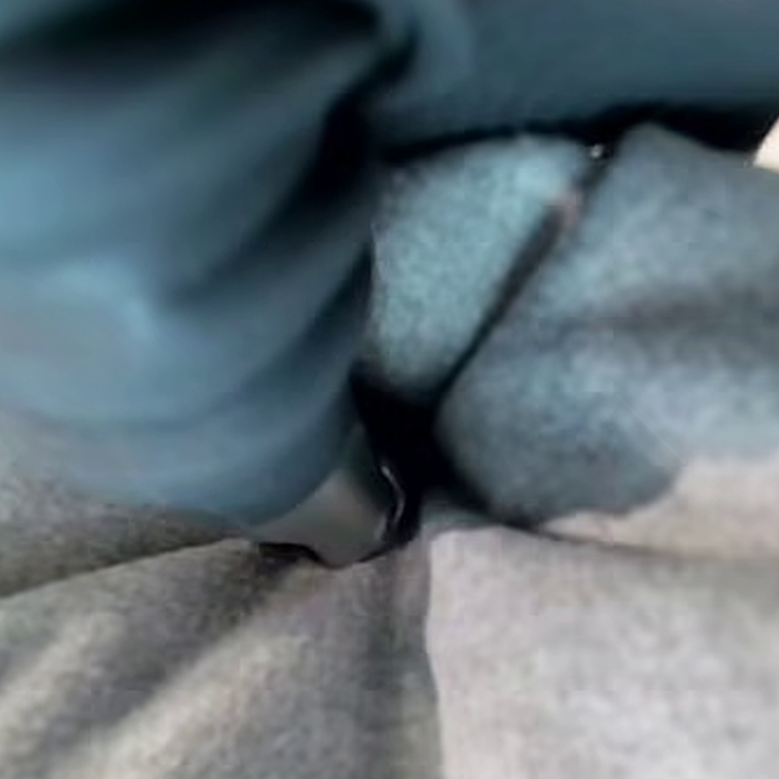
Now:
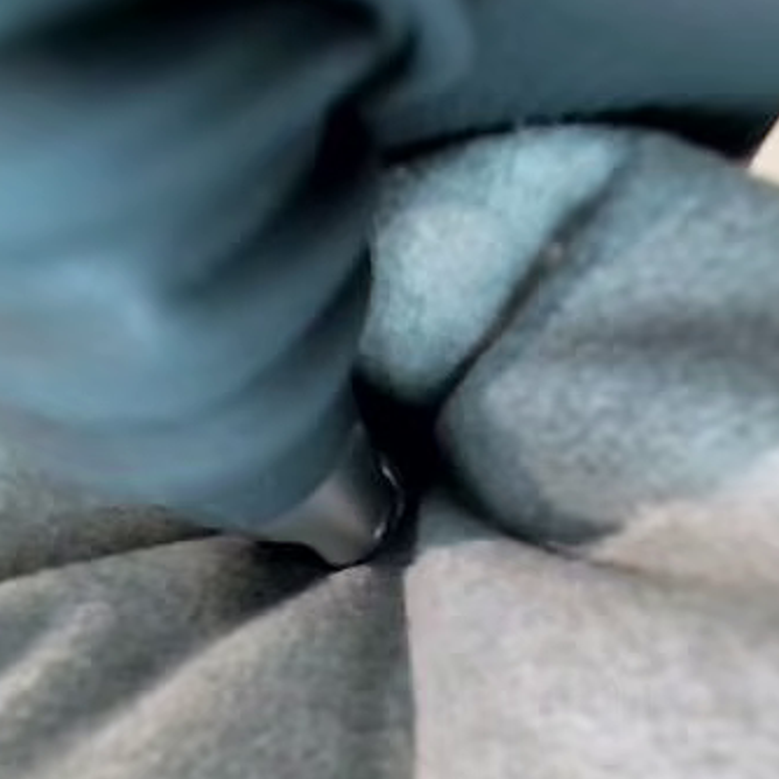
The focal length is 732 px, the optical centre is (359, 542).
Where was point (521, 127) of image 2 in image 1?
moved
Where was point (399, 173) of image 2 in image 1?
moved
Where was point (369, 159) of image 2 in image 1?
on the gripper
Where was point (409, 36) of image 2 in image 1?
on the gripper
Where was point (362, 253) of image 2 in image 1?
on the gripper
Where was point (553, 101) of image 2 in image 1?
on the gripper
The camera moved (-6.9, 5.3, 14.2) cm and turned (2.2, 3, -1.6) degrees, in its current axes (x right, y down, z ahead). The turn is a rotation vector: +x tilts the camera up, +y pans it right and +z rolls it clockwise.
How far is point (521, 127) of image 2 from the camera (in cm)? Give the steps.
In image 1: it moved, so can't triangulate
Estimated depth ≈ 7.2 cm
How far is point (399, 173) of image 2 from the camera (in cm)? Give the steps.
In image 1: it moved, so can't triangulate
Estimated depth ≈ 7.2 cm
